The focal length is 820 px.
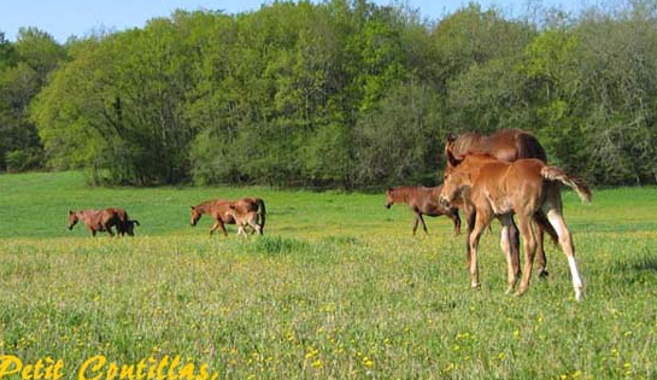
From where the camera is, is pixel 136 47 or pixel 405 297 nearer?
pixel 405 297

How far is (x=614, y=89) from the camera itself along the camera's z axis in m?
61.6

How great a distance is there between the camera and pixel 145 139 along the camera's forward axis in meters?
72.4

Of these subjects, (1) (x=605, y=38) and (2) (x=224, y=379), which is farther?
(1) (x=605, y=38)

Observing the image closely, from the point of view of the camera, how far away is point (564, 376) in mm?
6063

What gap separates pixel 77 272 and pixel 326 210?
37.7 meters

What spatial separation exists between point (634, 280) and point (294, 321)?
5.22m

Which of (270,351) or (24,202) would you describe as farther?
(24,202)

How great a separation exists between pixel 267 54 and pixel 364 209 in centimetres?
2144

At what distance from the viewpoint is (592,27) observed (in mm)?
63157

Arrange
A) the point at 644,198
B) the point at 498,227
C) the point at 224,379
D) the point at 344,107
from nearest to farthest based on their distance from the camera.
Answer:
the point at 224,379 → the point at 498,227 → the point at 644,198 → the point at 344,107

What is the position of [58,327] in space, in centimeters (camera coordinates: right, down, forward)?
(-261, 133, 806)

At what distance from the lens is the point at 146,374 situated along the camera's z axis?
6.34 meters

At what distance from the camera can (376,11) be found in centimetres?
7043

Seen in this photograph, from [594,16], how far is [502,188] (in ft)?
195

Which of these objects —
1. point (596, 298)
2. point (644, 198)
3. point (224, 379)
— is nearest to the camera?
point (224, 379)

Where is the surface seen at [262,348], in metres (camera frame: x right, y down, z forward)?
(-0.57, 1.36, 7.10)

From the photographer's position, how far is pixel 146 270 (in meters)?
13.0

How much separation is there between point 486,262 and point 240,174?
5484 cm

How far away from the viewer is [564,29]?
66199 mm

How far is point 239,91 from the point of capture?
66.9 m

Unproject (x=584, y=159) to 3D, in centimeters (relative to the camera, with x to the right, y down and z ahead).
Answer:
(1948, -230, 6226)

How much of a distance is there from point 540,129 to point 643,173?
8.46m
